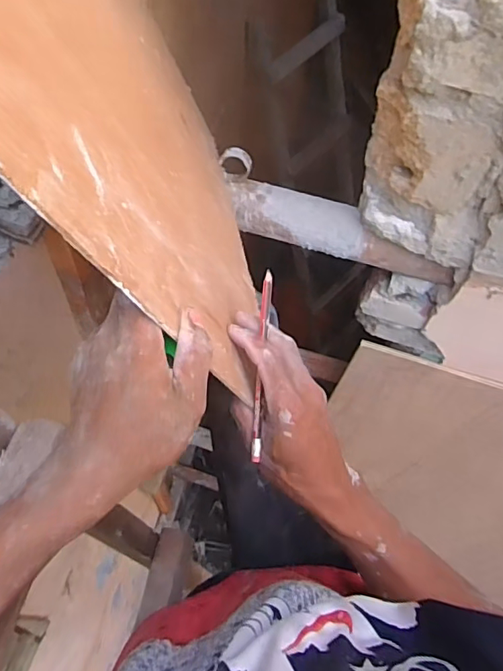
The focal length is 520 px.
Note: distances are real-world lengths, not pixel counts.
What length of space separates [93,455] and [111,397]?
0.116ft

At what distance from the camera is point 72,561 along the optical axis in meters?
1.305

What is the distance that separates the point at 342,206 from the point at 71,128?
50.7 cm

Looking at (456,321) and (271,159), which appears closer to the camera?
(456,321)

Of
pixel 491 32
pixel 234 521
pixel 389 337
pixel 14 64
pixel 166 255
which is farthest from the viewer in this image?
pixel 389 337

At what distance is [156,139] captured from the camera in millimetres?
450

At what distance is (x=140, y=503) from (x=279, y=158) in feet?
4.515

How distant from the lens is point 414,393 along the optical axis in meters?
0.990

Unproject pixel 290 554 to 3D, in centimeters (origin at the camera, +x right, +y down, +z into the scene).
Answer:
(4.5, 25.0, 59.5)

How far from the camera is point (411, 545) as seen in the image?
1.449 feet

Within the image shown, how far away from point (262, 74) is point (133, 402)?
5.740 feet

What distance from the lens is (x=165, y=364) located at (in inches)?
12.50

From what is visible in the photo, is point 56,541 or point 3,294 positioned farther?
point 3,294

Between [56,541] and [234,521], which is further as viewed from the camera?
[234,521]

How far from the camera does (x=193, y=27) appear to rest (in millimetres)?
1336

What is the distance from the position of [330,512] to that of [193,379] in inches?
7.26

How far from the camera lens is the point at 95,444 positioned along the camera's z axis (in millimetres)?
308

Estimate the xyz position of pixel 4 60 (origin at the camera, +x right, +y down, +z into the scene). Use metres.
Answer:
(-0.116, -0.129, 0.242)

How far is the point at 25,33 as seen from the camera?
275mm

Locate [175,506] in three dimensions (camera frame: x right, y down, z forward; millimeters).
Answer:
(-341, 767, 2335)

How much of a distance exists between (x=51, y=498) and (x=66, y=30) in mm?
292

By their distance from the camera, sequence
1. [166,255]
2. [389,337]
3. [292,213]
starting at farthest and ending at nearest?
[389,337] > [292,213] > [166,255]

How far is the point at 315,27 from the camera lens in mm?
1753
